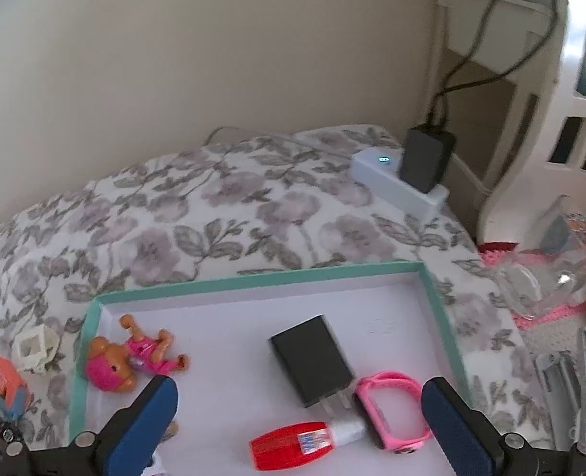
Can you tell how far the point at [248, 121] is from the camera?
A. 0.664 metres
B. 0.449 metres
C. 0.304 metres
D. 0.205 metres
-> B.
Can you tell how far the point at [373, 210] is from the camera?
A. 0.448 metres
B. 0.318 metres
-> B.
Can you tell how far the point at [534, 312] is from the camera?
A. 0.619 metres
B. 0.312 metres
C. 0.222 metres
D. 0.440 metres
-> C.
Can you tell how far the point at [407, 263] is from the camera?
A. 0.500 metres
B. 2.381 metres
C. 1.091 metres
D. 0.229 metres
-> D.
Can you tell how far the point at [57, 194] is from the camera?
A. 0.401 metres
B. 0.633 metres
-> A.
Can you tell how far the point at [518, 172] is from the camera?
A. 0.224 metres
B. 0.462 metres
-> A.
